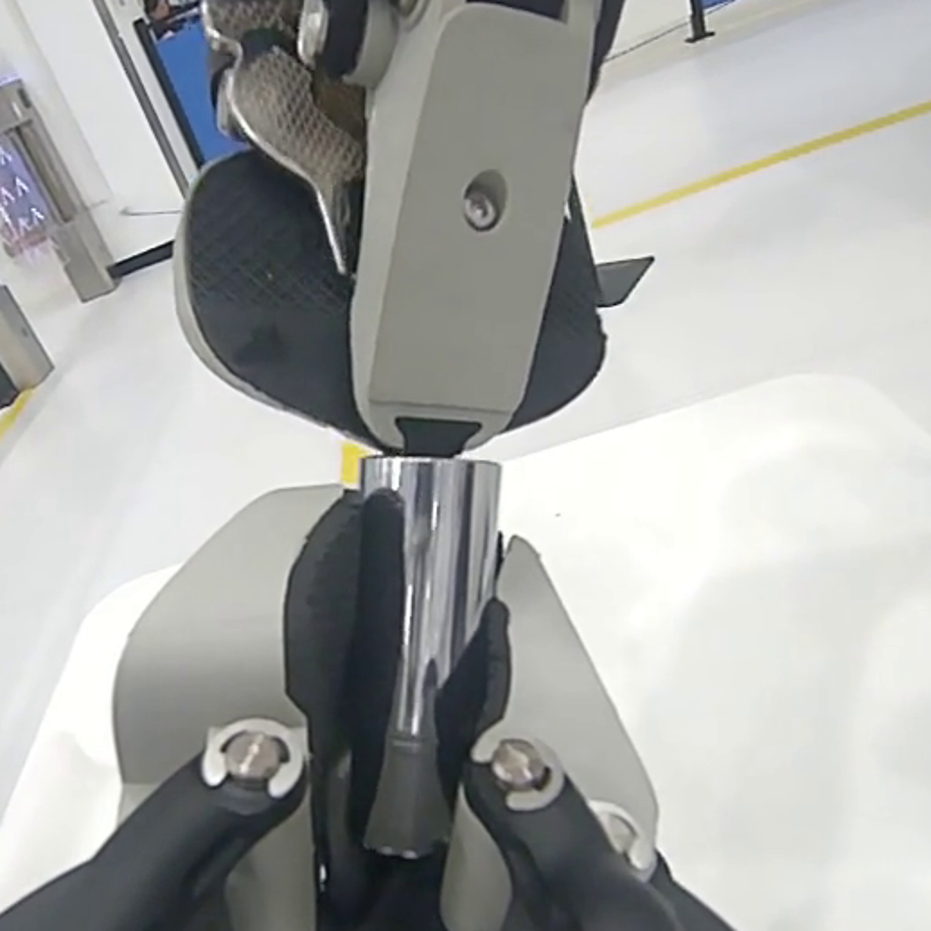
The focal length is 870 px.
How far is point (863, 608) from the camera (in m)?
0.417
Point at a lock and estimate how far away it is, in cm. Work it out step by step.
Location: (423, 624)
Endpoints: (431, 458), (433, 852)
Size in pixels = √((433 - 431)² + (852 - 458)²) = 394 px
Physical size ≈ 4.8 cm
Distance = focal length × physical size / size in pixels = 870 × 4.8 / 394 = 10.6 cm
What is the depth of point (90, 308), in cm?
479.3
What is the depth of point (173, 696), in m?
0.086
